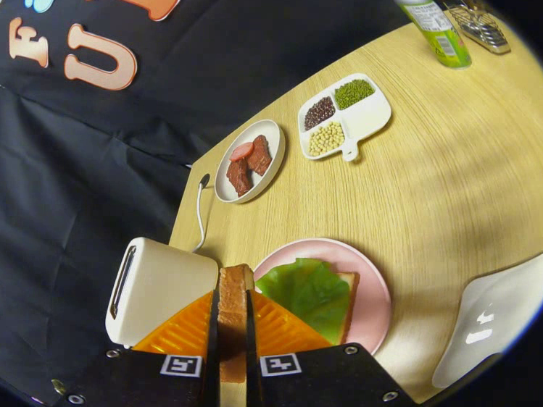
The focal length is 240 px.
Input: Which is closer to the camera if you compare the pink plate seen at (375, 296) and the spot at (147, 43)?
Output: The pink plate seen at (375, 296).
Input: The spot at (268, 321) or the leafy greens seen at (309, 289), farther from camera?
Output: The leafy greens seen at (309, 289).
Input: Tell me the distance from the viewpoint to the toaster seen at (157, 292). (in cm)
Output: 29.8 cm.
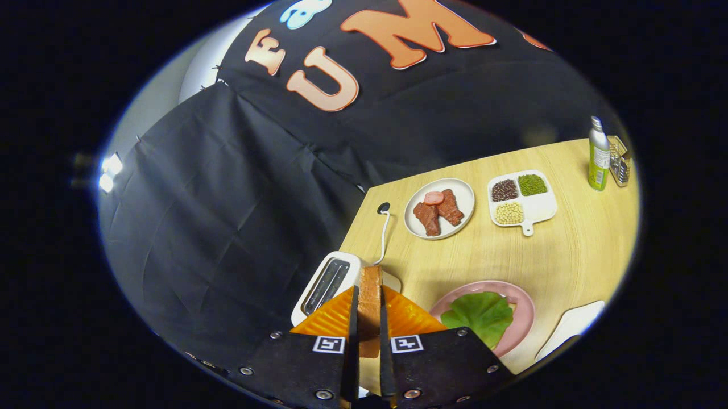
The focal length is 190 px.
Input: Which is closer to the camera if you compare the toaster seen at (326, 284) and the leafy greens seen at (480, 316)?
Output: The leafy greens.
Input: The spot at (435, 264) or the spot at (250, 179), farther from camera?
Output: The spot at (250, 179).
Input: Tell me the distance from the viewpoint to the spot at (509, 308). (in cm)
Output: 18.5 cm.
